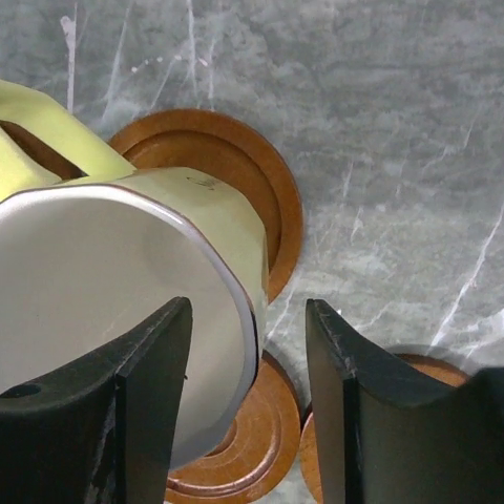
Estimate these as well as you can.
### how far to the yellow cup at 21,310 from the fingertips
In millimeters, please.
67

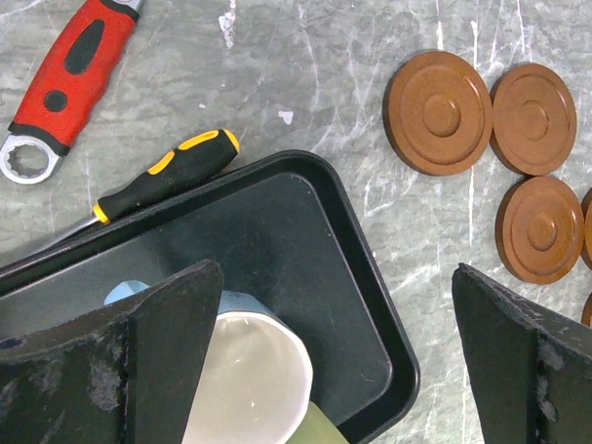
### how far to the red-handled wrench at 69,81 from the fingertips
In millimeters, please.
236

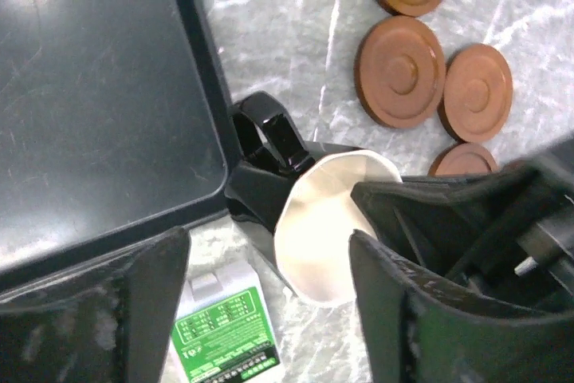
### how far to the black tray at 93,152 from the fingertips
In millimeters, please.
186

